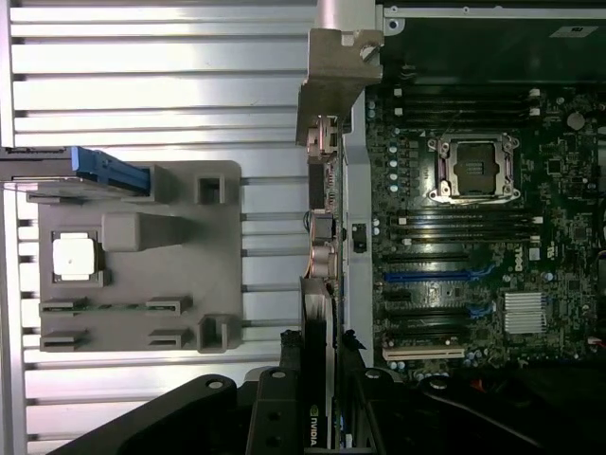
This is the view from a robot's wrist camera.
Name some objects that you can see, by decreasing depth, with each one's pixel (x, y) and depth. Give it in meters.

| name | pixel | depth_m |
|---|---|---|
| green computer motherboard | [487, 226] | 0.405 |
| silver heatsink | [525, 313] | 0.405 |

